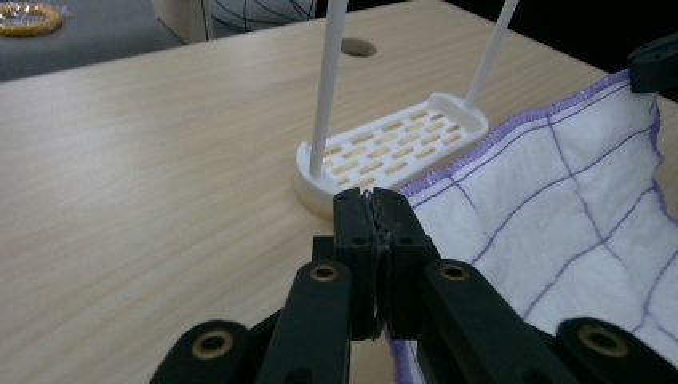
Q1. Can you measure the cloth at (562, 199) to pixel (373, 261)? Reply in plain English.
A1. The distance is about 6.9 inches.

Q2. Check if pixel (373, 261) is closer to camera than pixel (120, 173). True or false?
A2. true

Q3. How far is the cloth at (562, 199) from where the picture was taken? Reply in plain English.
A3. It's about 8.0 inches away.

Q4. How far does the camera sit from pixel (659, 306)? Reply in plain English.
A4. That's 7.6 inches.

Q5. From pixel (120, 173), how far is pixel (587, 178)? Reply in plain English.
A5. The distance is about 11.7 inches.

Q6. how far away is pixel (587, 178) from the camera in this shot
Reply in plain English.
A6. Roughly 8.3 inches from the viewpoint.

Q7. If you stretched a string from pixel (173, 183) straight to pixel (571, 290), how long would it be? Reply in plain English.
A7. Around 9.8 inches, point to point.

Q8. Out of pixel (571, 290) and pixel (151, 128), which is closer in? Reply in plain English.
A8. Pixel (571, 290), I think.

